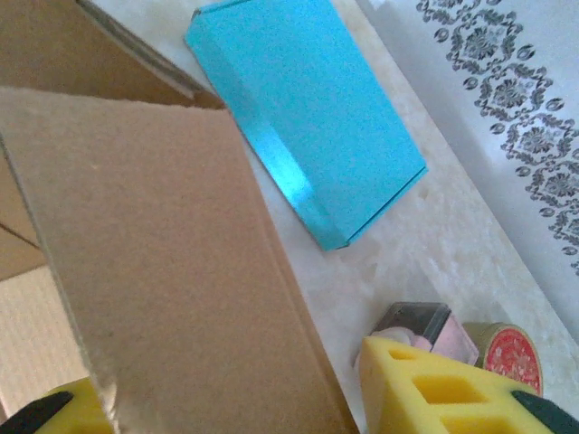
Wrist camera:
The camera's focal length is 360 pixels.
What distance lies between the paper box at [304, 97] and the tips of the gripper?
221 mm.
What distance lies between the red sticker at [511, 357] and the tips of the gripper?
328 mm.
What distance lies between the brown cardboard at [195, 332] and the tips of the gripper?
43 mm.
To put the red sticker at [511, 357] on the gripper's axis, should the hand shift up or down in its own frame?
Down.
